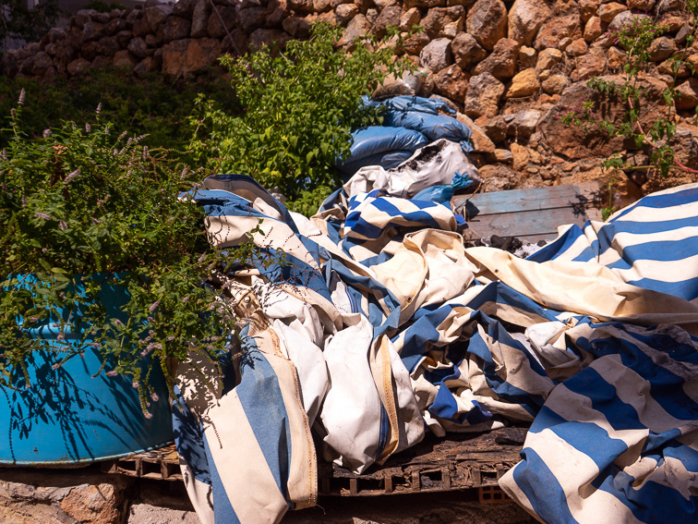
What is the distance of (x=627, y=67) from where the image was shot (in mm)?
3304

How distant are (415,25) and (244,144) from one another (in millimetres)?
1792

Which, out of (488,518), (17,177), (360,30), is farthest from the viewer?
(360,30)

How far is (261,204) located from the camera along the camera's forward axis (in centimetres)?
229

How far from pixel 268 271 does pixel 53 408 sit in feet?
2.63

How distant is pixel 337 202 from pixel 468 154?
1.16 meters

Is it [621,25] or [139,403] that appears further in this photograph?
[621,25]

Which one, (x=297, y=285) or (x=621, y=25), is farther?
(x=621, y=25)

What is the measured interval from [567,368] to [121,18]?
21.1 feet

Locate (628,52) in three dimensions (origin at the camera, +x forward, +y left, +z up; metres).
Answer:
(3.38, -1.90, 1.42)

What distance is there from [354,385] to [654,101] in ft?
9.65

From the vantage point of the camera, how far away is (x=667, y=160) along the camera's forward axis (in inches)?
122

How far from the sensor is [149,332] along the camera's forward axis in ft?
4.95

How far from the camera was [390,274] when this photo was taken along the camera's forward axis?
2.27 metres

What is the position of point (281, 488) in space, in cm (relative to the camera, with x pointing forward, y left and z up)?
(144, 19, -64)

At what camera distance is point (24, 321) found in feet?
4.67

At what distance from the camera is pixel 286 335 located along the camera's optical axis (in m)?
1.73

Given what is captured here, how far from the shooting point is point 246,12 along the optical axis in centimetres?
523

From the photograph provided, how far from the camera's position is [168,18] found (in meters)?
5.68

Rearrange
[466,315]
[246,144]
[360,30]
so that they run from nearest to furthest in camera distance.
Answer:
1. [466,315]
2. [246,144]
3. [360,30]

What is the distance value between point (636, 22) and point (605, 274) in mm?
2056

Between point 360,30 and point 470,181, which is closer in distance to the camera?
point 470,181

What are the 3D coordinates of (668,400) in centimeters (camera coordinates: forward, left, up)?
(165, -107, -46)
